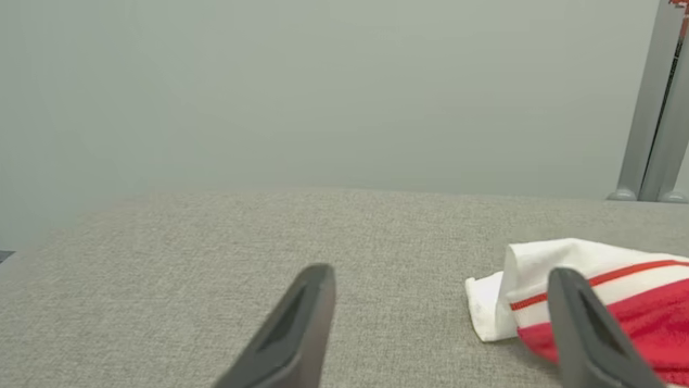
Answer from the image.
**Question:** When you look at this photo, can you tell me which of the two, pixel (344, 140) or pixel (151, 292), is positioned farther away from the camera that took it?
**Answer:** Pixel (344, 140).

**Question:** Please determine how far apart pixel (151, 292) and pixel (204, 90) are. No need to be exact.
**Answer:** 463 mm.

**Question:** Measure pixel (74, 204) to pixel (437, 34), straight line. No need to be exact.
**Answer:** 593 mm.

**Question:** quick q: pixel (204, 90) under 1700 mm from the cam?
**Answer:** Yes.

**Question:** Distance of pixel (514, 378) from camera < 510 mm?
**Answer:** Yes.

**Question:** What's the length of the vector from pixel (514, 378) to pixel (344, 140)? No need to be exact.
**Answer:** 526 mm.

